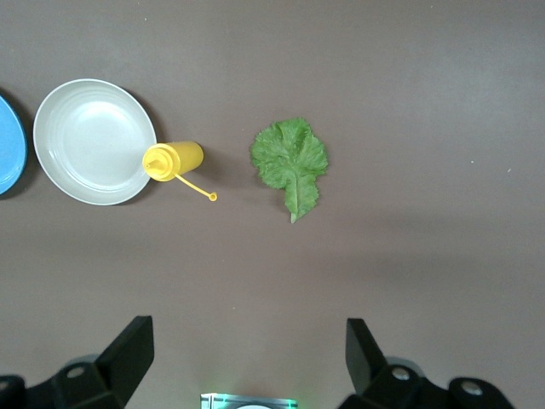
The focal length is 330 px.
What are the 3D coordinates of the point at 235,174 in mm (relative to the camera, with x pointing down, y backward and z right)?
(-53, -556, -66)

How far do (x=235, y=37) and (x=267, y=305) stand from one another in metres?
0.458

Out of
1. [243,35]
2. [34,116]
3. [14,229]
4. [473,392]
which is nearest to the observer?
[473,392]

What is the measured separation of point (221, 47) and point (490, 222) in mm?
534

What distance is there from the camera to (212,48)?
0.510 m

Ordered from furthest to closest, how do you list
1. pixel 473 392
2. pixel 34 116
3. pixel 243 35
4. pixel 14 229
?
pixel 14 229, pixel 34 116, pixel 243 35, pixel 473 392

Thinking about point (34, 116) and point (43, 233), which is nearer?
point (34, 116)

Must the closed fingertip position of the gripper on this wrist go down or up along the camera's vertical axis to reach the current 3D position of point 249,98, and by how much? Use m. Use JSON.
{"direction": "up", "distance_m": 0.232}

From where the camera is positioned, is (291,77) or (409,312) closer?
(291,77)

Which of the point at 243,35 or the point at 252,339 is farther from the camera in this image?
the point at 252,339

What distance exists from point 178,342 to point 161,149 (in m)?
0.410

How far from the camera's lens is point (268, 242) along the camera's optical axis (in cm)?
58.2

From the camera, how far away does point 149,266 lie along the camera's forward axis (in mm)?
598

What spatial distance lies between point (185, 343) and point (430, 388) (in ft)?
2.008

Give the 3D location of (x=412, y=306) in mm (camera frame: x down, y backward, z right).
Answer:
(185, -605, 255)

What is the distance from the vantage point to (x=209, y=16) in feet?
1.637

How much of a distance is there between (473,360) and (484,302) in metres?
0.124

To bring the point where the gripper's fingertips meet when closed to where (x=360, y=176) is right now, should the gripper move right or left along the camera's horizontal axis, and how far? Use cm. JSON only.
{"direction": "right", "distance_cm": 15.5}

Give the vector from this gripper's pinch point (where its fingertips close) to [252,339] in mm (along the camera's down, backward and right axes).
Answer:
(196, -465, -32)

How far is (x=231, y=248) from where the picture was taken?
1.923 ft

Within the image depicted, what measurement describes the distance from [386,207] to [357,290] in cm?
16.2

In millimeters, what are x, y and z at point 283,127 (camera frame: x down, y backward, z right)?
(-124, -520, 15)

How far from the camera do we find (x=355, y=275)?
23.35 inches

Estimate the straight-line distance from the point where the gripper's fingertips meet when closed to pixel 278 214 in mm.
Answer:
409

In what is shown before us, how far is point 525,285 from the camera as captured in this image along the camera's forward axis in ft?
1.939

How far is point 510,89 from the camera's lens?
514 millimetres

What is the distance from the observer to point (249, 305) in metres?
0.612
